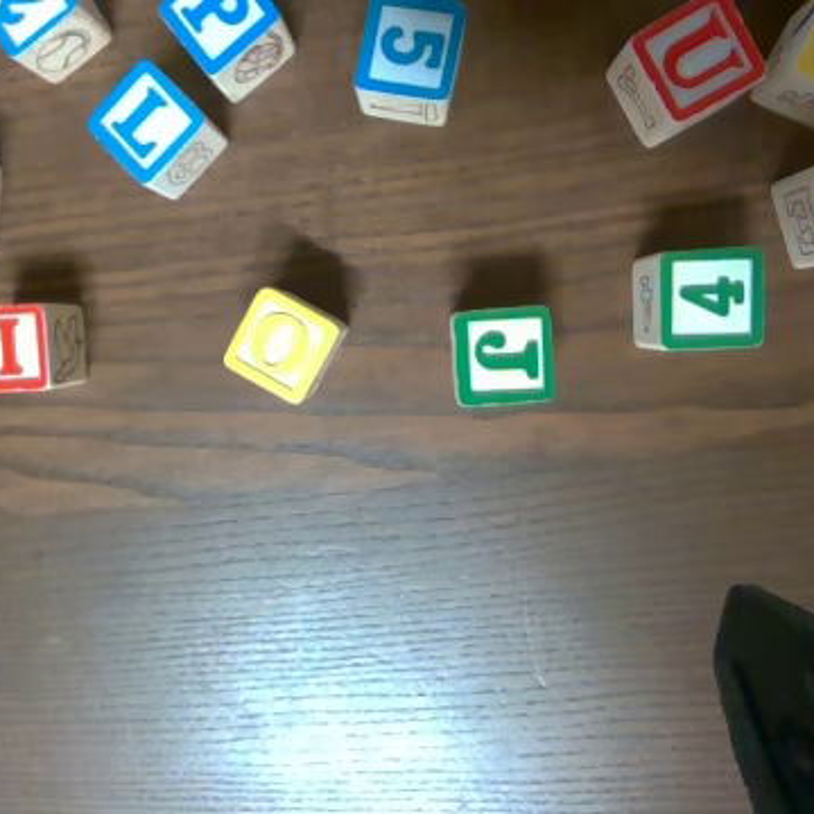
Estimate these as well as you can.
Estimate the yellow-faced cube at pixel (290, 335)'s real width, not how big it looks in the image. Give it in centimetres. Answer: about 3.0 centimetres
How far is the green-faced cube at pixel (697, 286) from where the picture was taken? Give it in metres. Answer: about 0.222 metres
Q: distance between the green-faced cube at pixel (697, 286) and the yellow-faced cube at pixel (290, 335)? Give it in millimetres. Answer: about 126 millimetres
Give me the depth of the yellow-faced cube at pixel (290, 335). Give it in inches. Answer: about 9.4 inches
